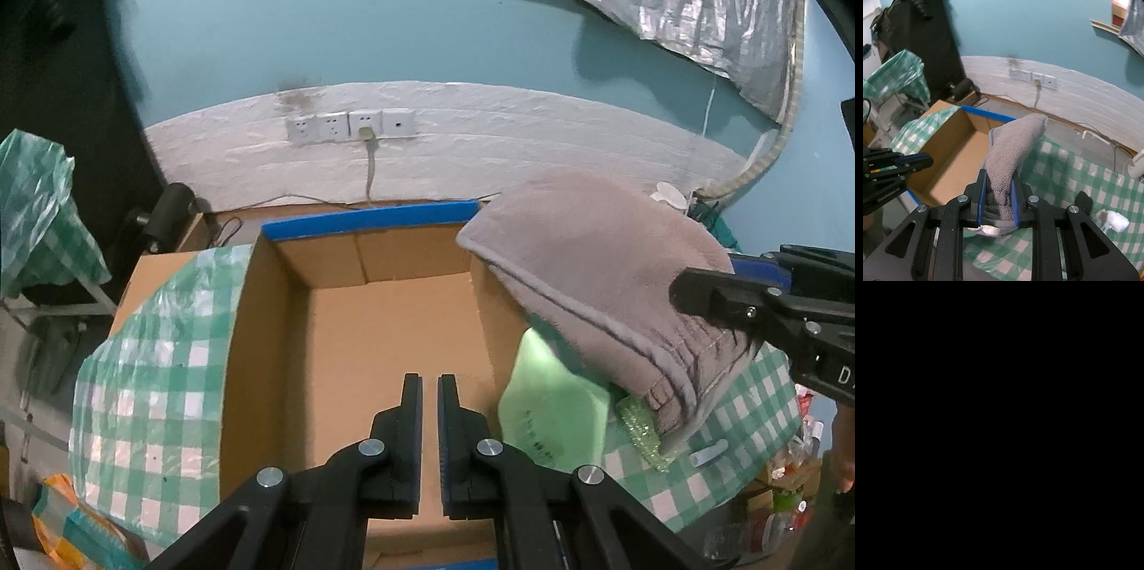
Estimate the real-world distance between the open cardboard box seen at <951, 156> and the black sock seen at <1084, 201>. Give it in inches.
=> About 16.5 in, straight-line.
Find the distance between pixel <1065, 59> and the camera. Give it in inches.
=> About 22.8 in.
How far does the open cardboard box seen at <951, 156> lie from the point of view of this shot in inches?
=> Around 16.8 in.
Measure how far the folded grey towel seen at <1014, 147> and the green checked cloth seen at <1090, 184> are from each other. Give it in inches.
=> 12.9 in
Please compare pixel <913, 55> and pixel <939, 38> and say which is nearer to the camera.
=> I'd say pixel <913, 55>.
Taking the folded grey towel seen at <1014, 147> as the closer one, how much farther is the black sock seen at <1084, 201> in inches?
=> It's 5.2 in deeper.
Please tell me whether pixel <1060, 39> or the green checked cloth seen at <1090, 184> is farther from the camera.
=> Pixel <1060, 39>, by depth.
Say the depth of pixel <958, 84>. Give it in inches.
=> 41.0 in, roughly.
